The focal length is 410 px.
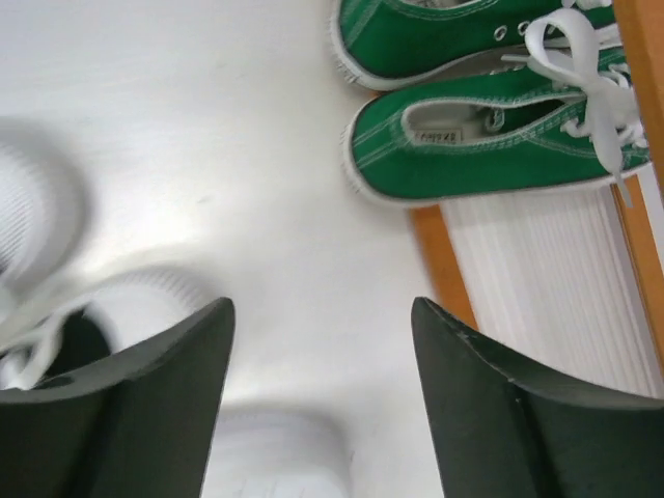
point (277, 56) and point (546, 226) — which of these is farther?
point (546, 226)

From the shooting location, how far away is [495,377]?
79mm

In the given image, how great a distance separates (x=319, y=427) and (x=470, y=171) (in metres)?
0.187

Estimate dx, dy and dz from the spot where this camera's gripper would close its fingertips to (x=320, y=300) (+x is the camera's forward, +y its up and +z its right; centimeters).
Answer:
(12.5, -1.2, -0.4)

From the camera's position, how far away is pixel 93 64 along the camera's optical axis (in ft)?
0.777

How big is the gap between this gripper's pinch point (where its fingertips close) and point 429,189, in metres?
0.106

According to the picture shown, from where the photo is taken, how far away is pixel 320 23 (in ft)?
0.876

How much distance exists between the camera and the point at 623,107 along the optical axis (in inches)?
7.02

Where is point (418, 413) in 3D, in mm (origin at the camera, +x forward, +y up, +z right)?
(294, -117, 63)

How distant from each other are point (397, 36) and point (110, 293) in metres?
0.197

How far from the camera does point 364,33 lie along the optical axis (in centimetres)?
20.5

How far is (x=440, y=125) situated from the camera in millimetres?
199

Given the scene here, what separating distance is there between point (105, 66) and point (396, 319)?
244 mm

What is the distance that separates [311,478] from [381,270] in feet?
0.446

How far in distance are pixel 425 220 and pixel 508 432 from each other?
0.676 ft

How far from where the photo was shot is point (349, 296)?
10.97 inches

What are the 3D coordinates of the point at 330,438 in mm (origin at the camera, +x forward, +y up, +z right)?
(264, -121, -1)

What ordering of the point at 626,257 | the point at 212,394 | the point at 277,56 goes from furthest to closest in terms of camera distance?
the point at 626,257 → the point at 277,56 → the point at 212,394

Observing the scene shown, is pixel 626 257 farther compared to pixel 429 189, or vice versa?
pixel 626 257

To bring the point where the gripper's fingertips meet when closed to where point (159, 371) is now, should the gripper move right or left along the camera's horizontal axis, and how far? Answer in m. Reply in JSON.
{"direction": "left", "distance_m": 0.031}

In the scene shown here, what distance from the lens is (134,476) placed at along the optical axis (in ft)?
0.235

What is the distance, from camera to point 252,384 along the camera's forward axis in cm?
26.6

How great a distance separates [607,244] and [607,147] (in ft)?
0.543

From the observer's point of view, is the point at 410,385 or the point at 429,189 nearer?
the point at 429,189

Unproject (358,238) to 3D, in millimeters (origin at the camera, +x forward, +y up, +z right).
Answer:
(279, 10, 18)

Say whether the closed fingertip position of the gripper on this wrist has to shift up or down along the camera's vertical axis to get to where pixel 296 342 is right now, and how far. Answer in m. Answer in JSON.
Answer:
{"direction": "down", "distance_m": 0.040}

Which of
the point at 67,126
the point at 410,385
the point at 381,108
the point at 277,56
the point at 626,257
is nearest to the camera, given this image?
the point at 381,108
